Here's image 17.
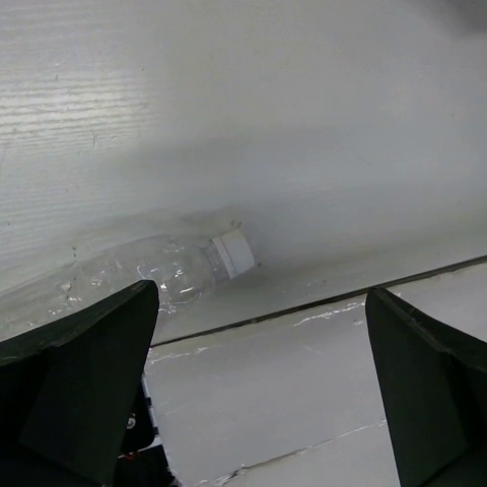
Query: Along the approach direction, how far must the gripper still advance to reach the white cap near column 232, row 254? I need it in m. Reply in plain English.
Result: 0.088 m or so.
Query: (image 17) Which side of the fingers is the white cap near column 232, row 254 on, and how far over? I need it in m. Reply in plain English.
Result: 0.024 m to the left, roughly.
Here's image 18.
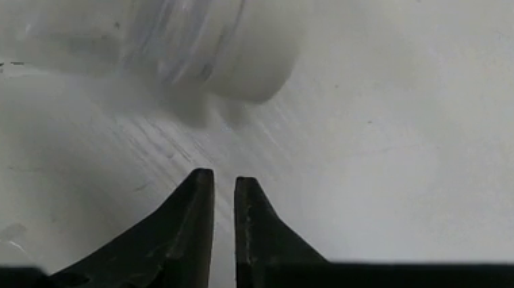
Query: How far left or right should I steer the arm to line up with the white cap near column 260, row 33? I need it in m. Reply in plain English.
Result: Estimate: 0.011 m to the right.
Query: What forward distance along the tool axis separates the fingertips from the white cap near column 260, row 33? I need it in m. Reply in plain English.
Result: Still 0.033 m.
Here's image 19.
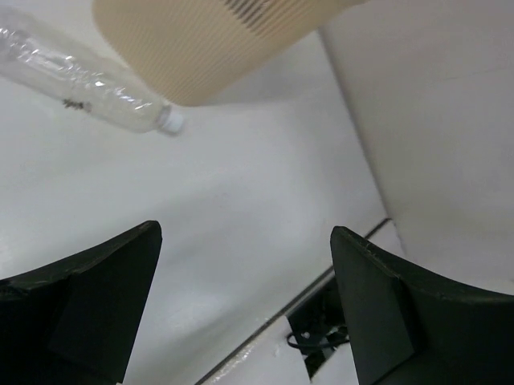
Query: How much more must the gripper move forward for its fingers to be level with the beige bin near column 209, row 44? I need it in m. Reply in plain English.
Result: Around 0.254 m to go.
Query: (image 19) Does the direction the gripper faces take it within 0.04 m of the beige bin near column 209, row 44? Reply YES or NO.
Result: NO
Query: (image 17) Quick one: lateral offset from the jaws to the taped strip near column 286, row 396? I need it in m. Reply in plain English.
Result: Roughly 0.015 m to the right.
